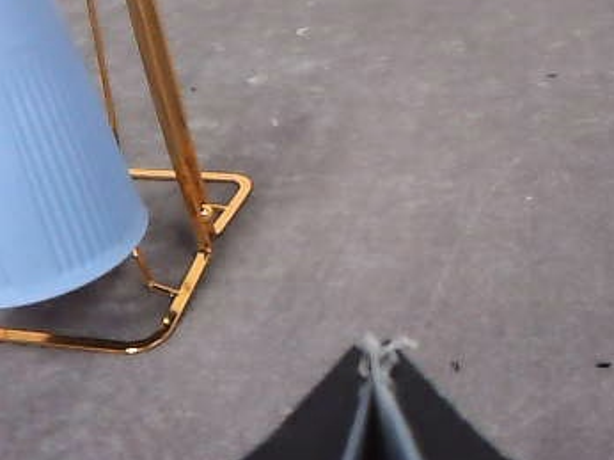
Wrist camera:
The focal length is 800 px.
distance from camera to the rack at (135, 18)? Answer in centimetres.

29.9 centimetres

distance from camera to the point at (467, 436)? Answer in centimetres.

9.7 centimetres

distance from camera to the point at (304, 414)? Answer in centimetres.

10.3 centimetres

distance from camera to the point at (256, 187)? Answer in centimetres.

40.6 centimetres

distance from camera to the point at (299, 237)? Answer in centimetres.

36.6 centimetres

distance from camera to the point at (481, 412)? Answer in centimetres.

26.9 centimetres

